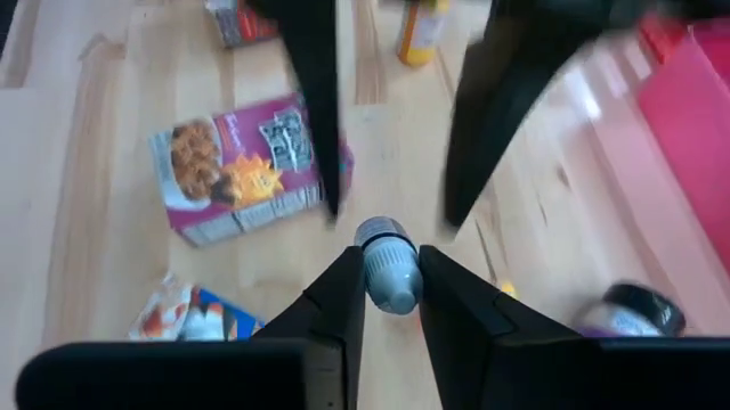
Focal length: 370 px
### Estimate how far from the lens the small grey-capped bottle @ <387, 265> is. (in centimetres) Roughly is fine. Format: JSON
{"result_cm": 10}

### With the purple cereal box @ <245, 167> as zero, what's the depth of point <129, 55>? (in centimetres) Roughly is fine. Format: JSON
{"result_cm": 8}

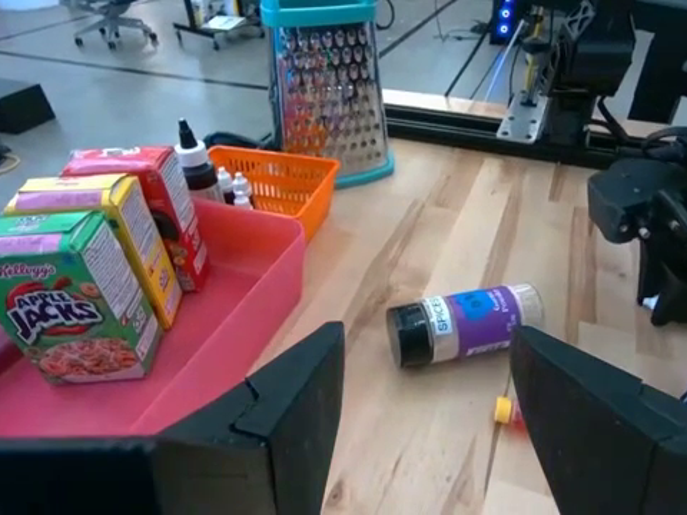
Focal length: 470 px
### Estimate how far from the lens the purple-labelled jar @ <465, 322> is. (in centimetres) Roughly is fine. Format: JSON
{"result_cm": 32}

### With point <641, 39> as zero, what's the depth of point <407, 59>? (in centimetres) Roughly is fine. Format: JSON
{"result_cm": 272}

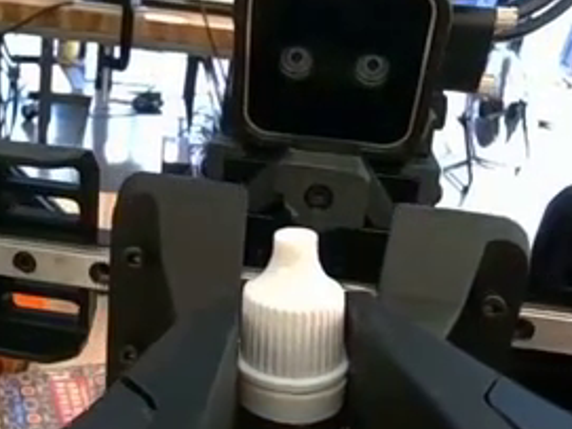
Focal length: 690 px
### Estimate how far from the lens the white cap @ <288, 311> is. (in centimetres) Roughly is fine. Format: JSON
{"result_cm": 9}

### With point <169, 45> as zero, what's the depth of point <182, 119>? (in centimetres) Roughly is fine. Format: JSON
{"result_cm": 130}

